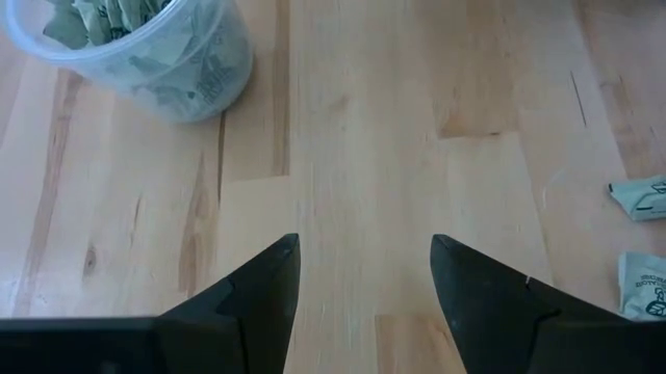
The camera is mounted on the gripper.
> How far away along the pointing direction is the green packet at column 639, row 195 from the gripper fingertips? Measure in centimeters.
5.5 centimeters
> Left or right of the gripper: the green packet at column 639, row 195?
right
